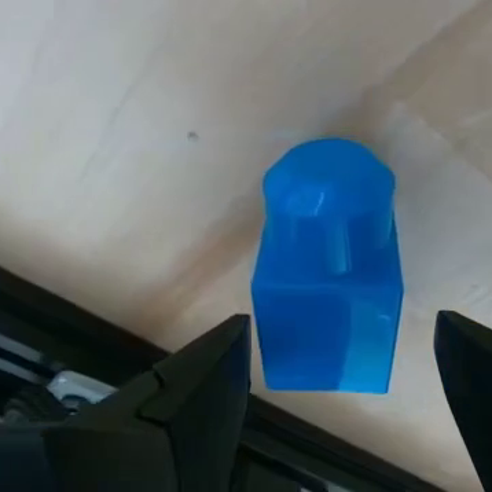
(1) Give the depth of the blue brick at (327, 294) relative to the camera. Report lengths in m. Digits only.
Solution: 0.094
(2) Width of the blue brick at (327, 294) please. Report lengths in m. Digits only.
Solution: 0.031
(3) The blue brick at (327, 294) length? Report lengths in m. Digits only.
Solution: 0.059
